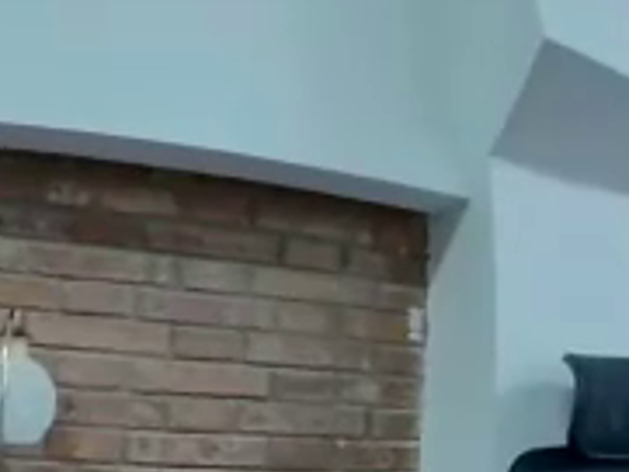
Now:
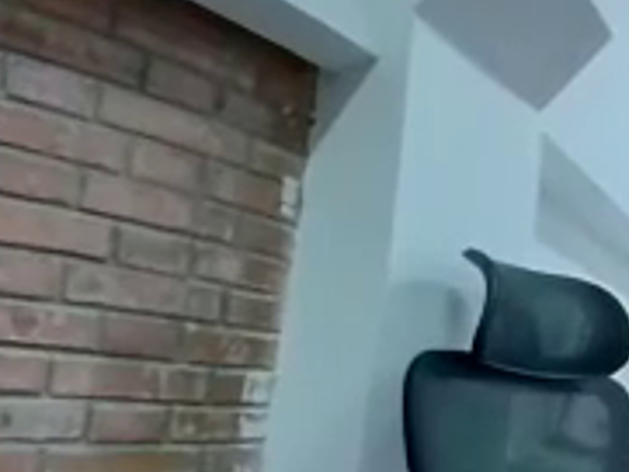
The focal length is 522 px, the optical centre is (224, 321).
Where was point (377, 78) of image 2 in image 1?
[472, 214]
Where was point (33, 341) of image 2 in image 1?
[217, 464]
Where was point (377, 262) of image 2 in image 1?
[486, 374]
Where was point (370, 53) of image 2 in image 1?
[460, 197]
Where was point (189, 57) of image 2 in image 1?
[315, 230]
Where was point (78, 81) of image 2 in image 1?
[233, 267]
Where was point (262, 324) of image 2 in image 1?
[403, 434]
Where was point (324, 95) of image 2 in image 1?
[434, 233]
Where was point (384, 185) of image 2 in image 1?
[485, 310]
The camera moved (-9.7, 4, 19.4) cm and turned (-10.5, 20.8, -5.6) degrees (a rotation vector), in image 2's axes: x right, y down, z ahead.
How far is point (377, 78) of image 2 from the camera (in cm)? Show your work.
Same point in image 1: (472, 214)
Lens distortion: too large to triangulate
Depth by eye ~ 71.2 cm
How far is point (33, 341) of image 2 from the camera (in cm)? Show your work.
Same point in image 1: (217, 464)
Lens distortion: too large to triangulate
Depth by eye ~ 61.4 cm
